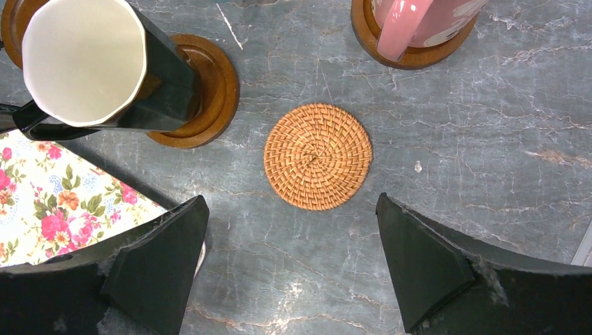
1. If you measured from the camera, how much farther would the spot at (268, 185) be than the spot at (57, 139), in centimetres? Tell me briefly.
About 7 cm further away.
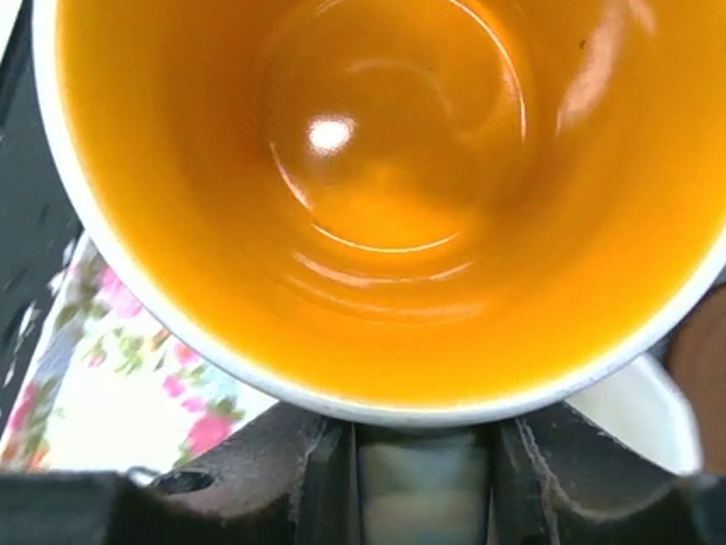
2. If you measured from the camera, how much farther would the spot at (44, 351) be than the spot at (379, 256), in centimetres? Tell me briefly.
About 15 cm further away.
